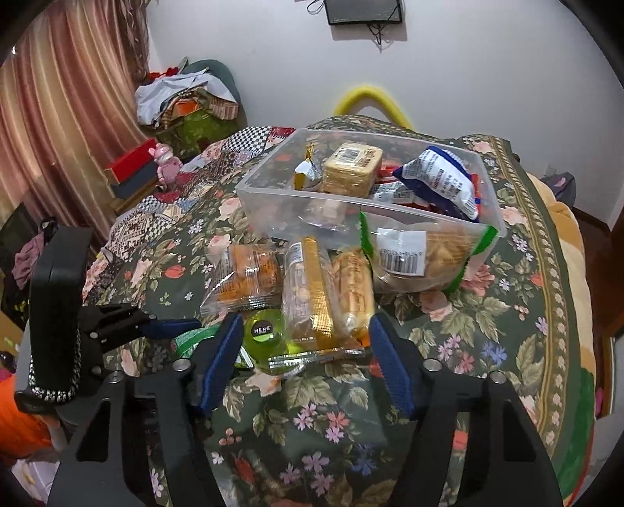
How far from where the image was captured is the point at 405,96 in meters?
1.042

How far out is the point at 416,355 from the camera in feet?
0.253

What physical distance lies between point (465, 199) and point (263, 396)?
0.237 meters

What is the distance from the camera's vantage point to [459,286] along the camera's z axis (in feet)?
0.649

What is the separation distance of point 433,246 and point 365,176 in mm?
123

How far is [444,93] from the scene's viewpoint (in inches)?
36.19

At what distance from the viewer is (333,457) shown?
0.111m

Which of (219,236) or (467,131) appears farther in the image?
(467,131)

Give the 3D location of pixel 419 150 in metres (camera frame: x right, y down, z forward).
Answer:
(0.148, -0.140, 0.263)

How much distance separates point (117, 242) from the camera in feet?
2.172

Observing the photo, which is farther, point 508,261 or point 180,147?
point 180,147

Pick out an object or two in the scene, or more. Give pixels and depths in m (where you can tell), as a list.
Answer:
- pink curtain (58,117)
- bin (273,195): 0.217 m
- floral cloth (507,312): 0.162 m
- jelly cup (265,339): 0.157 m
- clear biscuit pack (316,296)

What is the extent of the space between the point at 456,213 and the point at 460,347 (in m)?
0.123

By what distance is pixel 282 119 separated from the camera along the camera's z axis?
146.2 cm

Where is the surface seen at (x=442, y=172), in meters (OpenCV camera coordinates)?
(0.128, -0.080, 0.187)

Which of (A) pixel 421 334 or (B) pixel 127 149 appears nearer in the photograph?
(A) pixel 421 334

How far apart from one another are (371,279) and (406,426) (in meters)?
0.118

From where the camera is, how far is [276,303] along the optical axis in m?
0.197
